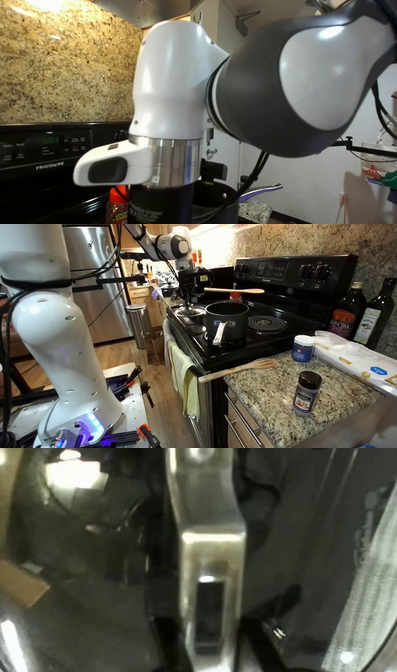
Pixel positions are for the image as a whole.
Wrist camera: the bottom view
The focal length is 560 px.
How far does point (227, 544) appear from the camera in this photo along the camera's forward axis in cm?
15.3

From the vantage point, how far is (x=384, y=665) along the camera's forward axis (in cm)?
20.9

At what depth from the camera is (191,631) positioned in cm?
16.0

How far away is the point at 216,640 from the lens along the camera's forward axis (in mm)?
162

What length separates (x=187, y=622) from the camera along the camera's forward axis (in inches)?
6.28
